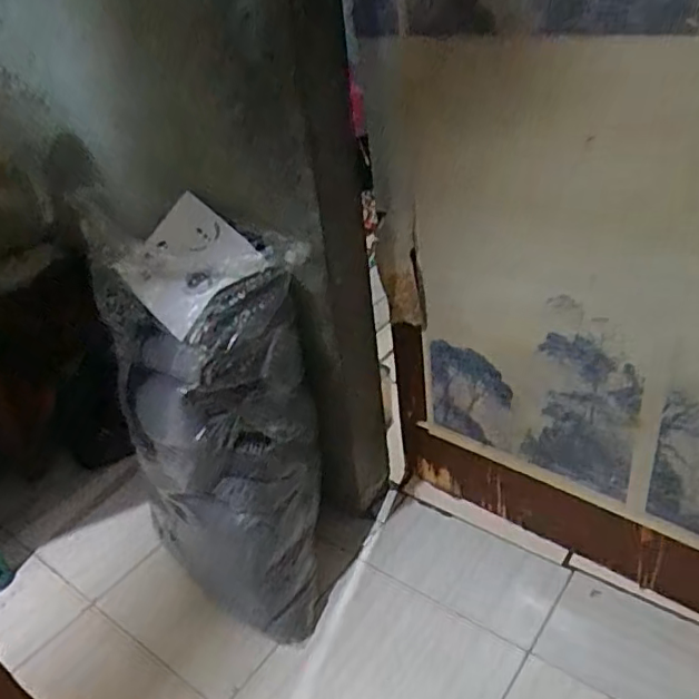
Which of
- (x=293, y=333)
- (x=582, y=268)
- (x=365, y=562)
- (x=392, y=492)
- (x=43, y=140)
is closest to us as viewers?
(x=582, y=268)

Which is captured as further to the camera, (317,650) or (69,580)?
(69,580)

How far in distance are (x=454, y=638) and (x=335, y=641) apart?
0.230 m

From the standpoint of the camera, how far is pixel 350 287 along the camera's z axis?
5.154ft

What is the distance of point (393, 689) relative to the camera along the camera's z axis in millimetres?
1190

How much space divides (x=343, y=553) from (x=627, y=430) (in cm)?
69.1

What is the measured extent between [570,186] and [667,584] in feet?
2.568

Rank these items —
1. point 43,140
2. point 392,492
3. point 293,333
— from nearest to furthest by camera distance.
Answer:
point 293,333, point 392,492, point 43,140

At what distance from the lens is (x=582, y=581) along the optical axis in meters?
1.315

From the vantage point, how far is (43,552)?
61.41 inches

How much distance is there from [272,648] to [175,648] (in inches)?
8.27

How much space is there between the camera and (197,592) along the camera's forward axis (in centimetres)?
135.8

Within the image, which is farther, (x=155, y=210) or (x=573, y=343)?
(x=155, y=210)

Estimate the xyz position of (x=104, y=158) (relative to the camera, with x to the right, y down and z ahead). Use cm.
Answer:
(-64.7, -50.3, 173.1)

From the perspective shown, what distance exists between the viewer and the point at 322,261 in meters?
1.300

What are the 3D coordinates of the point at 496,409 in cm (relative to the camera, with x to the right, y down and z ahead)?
(29.3, 11.8, 130.3)

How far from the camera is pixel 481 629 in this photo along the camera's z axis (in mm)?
1273

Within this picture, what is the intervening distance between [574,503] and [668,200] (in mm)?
656

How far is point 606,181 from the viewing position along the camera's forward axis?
0.909 metres

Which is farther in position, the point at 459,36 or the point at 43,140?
the point at 43,140

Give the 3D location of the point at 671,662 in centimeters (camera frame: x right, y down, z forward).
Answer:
(55.3, 53.8, 112.6)

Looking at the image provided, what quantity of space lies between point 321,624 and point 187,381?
1.812ft

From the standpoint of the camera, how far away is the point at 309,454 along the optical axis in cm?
140.3
